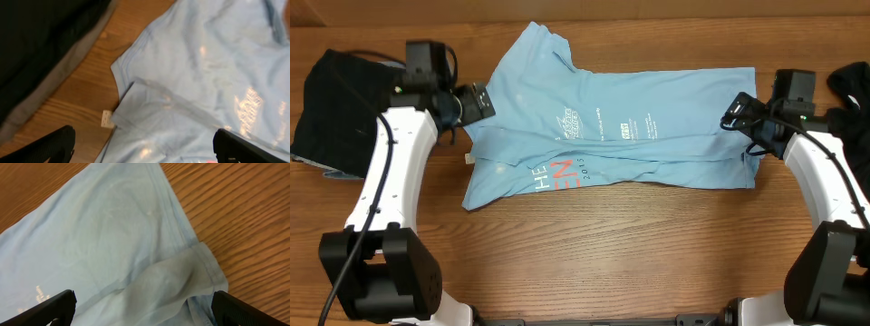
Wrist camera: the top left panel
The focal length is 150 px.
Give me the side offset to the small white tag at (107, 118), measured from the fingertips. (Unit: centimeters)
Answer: Left: 5.9 centimeters
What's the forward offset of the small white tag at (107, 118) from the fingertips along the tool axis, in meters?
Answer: Roughly 0.111 meters
